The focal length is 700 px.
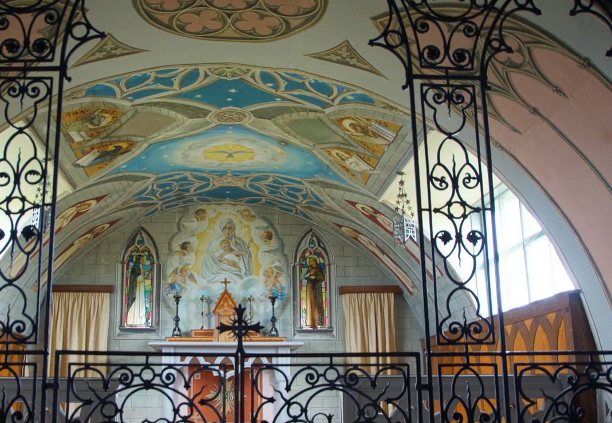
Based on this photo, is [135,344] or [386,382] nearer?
[386,382]

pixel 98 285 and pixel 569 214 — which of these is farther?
pixel 98 285

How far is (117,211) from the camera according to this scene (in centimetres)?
1193

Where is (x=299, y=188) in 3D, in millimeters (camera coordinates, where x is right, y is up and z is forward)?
(-108, 378, 11531)

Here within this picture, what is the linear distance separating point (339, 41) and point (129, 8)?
1.88 metres

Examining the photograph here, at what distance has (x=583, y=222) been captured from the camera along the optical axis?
650 cm

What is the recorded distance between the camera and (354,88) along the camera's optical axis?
23.5 ft

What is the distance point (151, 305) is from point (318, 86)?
684 centimetres

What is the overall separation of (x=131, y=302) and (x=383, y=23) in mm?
8486

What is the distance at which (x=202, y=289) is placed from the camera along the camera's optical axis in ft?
42.7

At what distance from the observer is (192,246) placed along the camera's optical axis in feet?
43.1

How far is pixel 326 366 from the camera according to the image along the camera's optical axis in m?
4.29

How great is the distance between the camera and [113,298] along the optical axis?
41.9 ft

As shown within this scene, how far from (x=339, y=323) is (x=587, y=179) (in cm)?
762

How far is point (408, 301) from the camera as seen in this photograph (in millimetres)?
13081

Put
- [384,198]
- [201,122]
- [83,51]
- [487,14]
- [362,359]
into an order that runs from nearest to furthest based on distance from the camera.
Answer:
[487,14]
[83,51]
[201,122]
[384,198]
[362,359]

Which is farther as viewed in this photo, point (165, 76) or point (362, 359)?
point (362, 359)

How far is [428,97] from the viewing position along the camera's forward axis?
267 inches

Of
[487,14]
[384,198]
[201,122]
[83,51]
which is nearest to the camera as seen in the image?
[487,14]

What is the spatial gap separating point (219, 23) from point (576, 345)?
15.4 feet

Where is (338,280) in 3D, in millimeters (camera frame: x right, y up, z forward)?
(602, -1309, 13309)

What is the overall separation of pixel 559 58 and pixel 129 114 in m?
4.79

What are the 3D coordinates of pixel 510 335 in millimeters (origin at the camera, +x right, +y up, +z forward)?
(2643, -1601, 9237)
